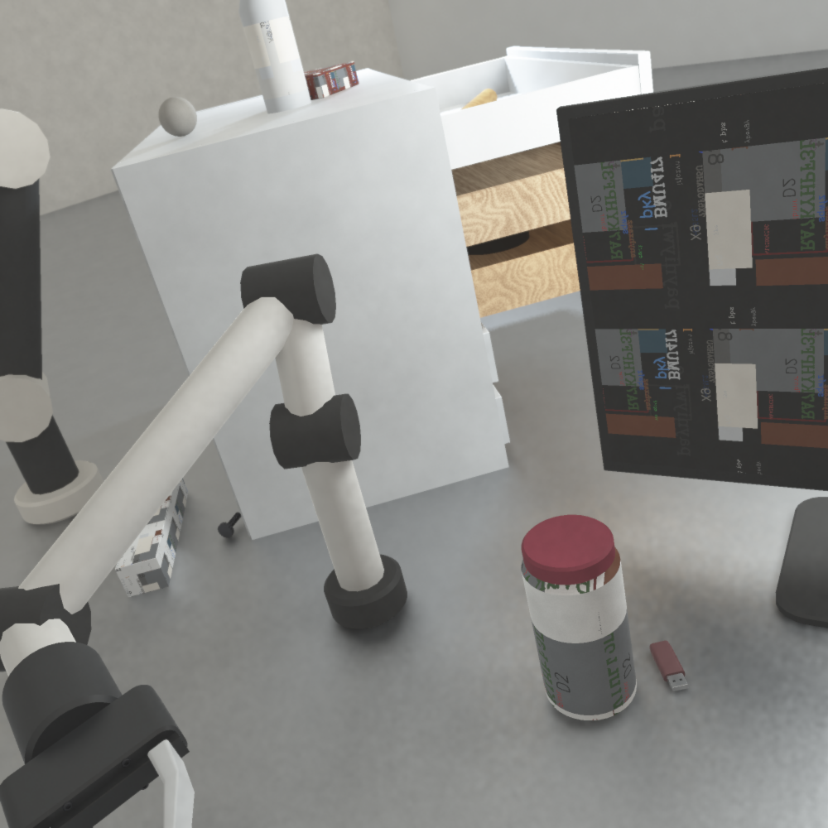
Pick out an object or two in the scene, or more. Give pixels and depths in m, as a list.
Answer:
- jar (579, 616): 0.561 m
- ball (177, 116): 0.874 m

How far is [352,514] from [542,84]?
689mm

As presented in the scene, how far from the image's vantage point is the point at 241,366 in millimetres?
640

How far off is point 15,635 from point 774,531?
2.085 feet

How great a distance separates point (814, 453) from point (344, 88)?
0.671 m

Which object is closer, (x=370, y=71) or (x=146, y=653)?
(x=146, y=653)

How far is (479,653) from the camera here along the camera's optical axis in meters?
0.700

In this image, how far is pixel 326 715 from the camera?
0.675 metres

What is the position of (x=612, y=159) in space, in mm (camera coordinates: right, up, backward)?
(151, 194, -621)

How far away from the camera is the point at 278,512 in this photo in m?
0.929

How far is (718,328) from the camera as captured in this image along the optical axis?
0.647 m

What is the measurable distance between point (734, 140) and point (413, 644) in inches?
18.99

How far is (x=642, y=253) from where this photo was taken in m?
0.646

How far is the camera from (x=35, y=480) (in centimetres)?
107.3

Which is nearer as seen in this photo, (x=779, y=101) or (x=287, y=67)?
(x=779, y=101)

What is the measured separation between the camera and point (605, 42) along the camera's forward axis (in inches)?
149.62

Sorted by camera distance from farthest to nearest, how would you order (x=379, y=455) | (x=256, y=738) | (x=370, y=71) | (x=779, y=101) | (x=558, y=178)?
(x=370, y=71) > (x=379, y=455) > (x=558, y=178) > (x=256, y=738) > (x=779, y=101)

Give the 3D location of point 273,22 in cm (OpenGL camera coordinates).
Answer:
(-14.9, 41.5, -86.7)
